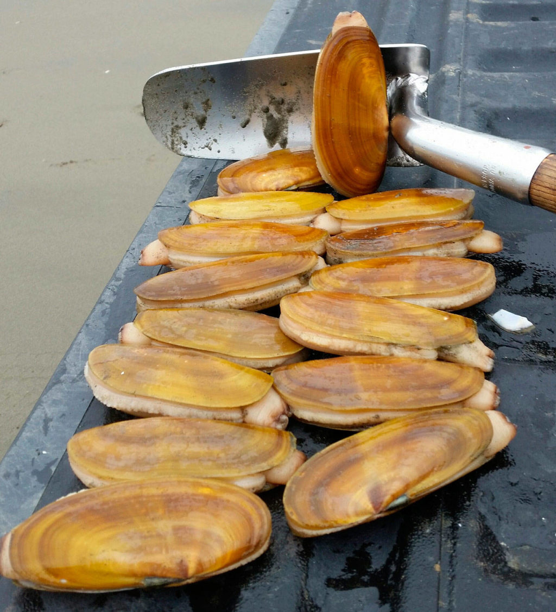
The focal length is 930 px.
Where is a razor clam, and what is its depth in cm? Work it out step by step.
Position in the image: (184, 452)
Opposite edges: (67, 449), (304, 455)
Span in pixels = sqrt((304 - 67)^2 + (455 - 449)^2) = 237 px
Actual span ≈ 12.9 cm
Depth = focal length * actual span / span in pixels = 930 * 12.9 / 237 = 50.6 cm
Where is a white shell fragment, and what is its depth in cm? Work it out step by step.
Position in the image: (511, 322)
Opposite edges: (487, 314), (534, 328)
Span in pixels = sqrt((534 - 487)^2 + (328 - 314)^2) = 49 px
Actual span ≈ 3.1 cm
Depth = focal length * actual span / span in pixels = 930 * 3.1 / 49 = 58.8 cm
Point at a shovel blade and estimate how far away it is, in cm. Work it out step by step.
Position in the image: (250, 102)
Opposite edges: (145, 117), (426, 76)
Span in pixels = sqrt((426 - 145)^2 + (117 - 76)^2) = 284 px
Actual span ≈ 23.3 cm
Depth = focal length * actual span / span in pixels = 930 * 23.3 / 284 = 76.3 cm
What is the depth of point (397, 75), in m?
0.739
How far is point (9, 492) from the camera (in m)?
0.529
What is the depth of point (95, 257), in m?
1.000
